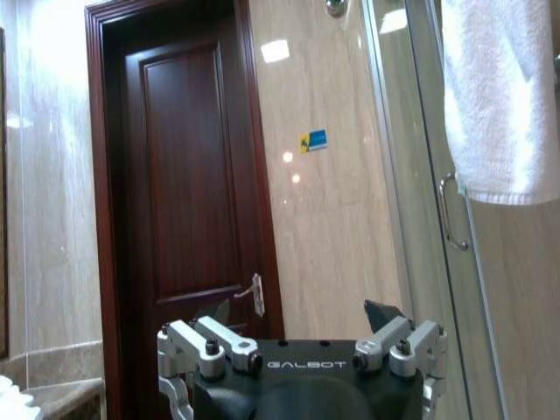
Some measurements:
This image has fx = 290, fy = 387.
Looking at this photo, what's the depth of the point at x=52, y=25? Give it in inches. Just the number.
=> 57.8
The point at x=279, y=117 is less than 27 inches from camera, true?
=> no
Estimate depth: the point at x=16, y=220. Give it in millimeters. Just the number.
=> 1361
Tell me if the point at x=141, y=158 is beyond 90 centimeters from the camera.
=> yes
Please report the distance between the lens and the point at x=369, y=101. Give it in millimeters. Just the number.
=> 1286
